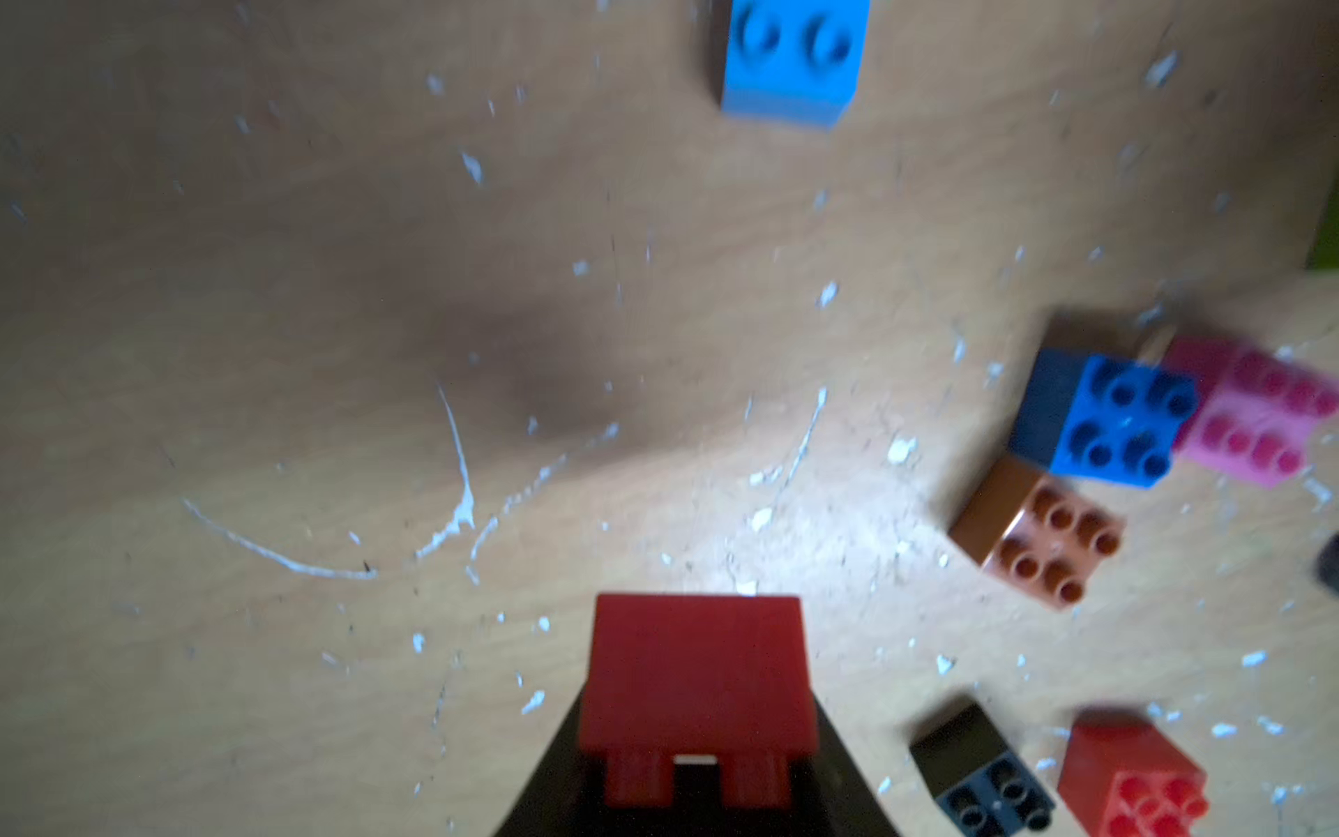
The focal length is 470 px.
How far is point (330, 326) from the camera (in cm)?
14.2
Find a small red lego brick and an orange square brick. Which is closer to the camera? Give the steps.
Small red lego brick: pixel (1132, 786), depth ≈ 16.3 cm
Orange square brick: pixel (1029, 530), depth ≈ 13.9 cm
Comparison: 13.9 < 16.3
Closer to the camera: orange square brick
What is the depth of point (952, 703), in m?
0.177
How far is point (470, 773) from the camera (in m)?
0.181
